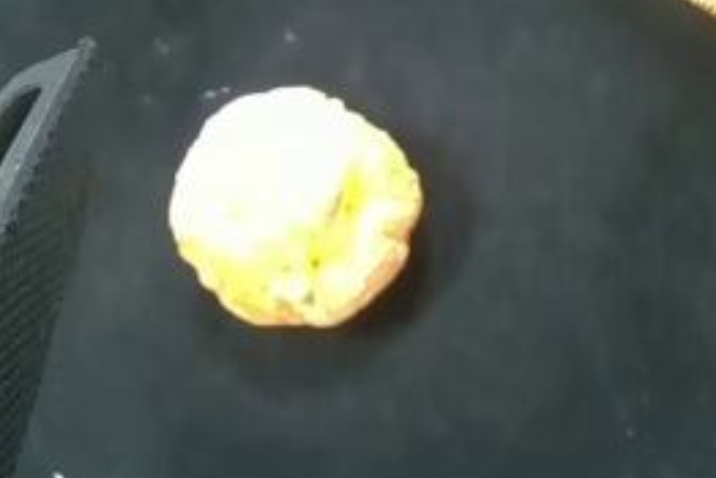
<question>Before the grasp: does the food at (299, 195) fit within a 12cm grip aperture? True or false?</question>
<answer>True</answer>
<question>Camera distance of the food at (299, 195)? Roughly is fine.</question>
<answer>Roughly 27cm</answer>
